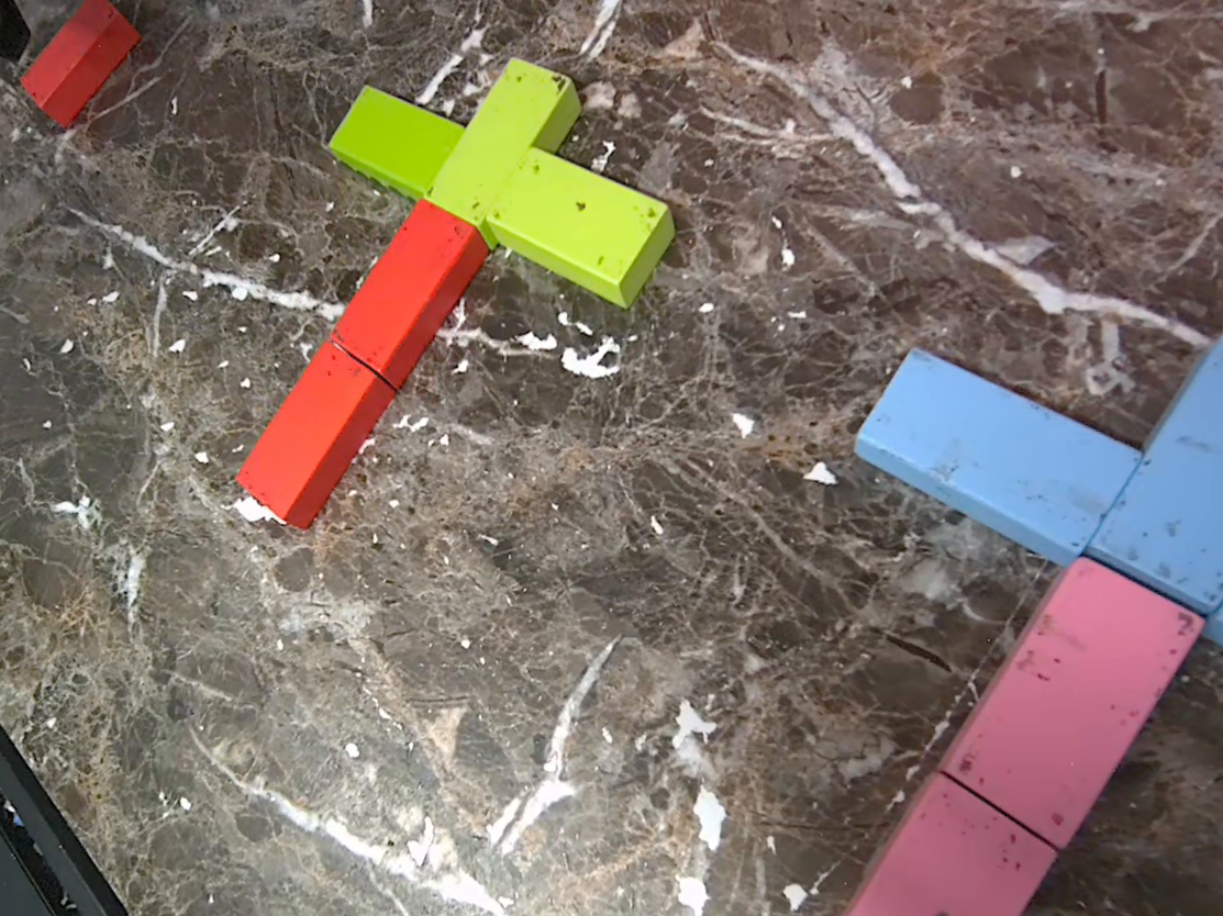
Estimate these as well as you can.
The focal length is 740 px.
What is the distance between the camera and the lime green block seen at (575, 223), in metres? 0.254m.
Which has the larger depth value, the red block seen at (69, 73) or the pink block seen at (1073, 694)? The red block.
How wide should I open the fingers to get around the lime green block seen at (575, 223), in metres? 0.034m.
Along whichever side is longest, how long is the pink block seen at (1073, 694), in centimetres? 6.0cm.
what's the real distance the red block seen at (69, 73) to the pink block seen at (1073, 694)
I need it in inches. 19.2in.
